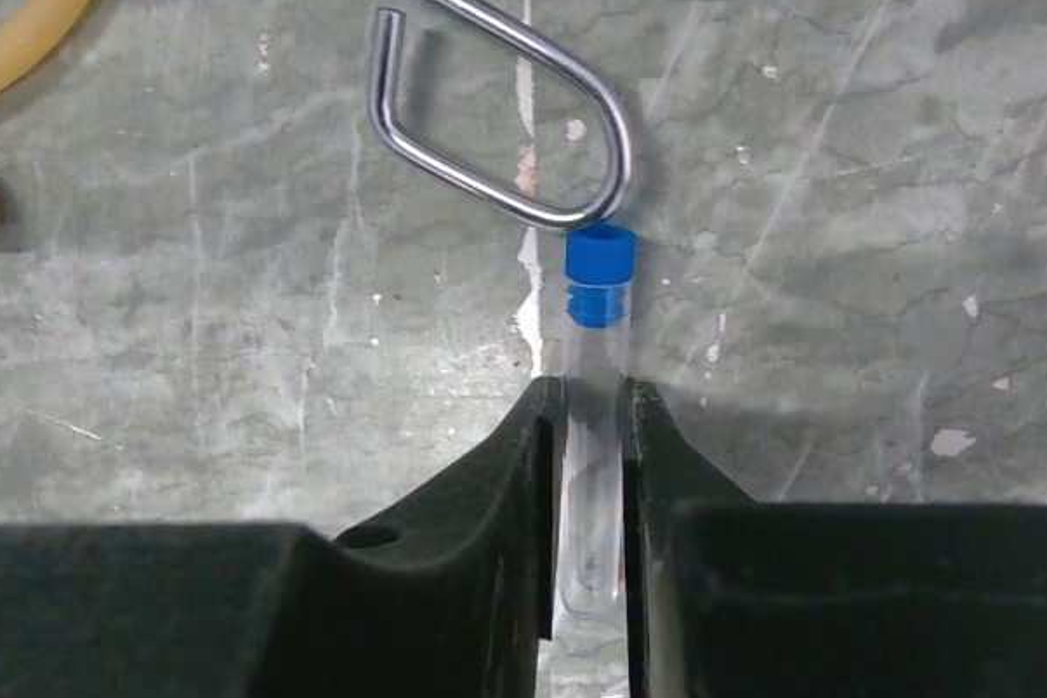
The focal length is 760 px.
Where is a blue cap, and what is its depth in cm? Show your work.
Position in the image: (601, 245)
Opposite edges: (596, 328), (603, 224)
Size in the image = √((603 - 596)² + (328 - 224)²) = 104 px
Actual size ≈ 1.9 cm
Depth = focal length × actual size / size in the image = 760 × 1.9 / 104 = 13.9 cm
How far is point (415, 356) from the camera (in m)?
0.15
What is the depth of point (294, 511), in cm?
16.7
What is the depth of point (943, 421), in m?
0.15
